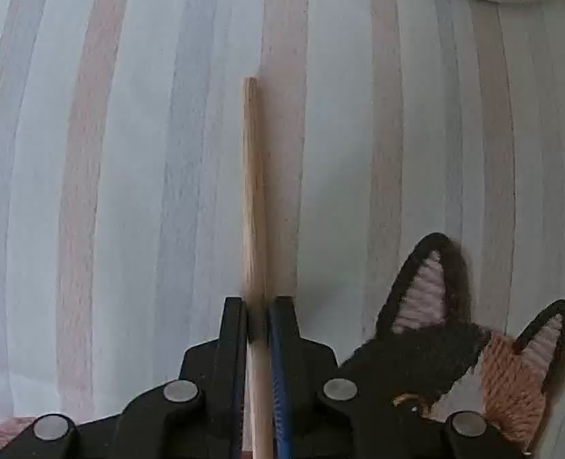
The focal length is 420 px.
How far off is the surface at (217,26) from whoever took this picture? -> 0.142 metres
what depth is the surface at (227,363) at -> 0.085 metres
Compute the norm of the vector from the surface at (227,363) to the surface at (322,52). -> 0.115 metres
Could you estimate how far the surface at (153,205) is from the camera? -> 0.138 metres
